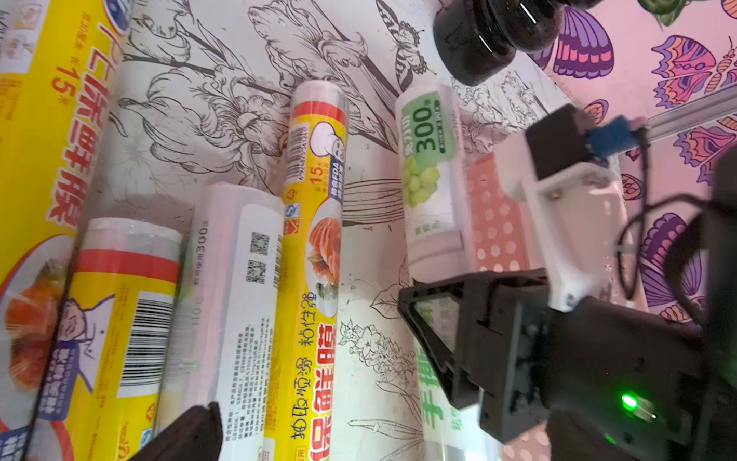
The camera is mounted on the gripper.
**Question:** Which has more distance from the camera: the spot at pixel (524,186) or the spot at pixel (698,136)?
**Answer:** Looks like the spot at pixel (698,136).

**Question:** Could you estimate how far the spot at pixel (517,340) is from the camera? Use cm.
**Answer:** Roughly 14.8 cm from the viewpoint.

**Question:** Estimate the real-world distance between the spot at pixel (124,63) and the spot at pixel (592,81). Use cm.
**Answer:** 67.2 cm or so.

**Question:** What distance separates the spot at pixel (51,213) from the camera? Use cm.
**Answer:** Maybe 14.5 cm.

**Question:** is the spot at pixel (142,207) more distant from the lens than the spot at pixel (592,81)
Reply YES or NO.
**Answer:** NO

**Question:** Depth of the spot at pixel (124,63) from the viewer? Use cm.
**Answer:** It's roughly 20.4 cm from the lens.

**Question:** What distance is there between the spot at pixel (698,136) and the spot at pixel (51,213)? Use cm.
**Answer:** 89.4 cm

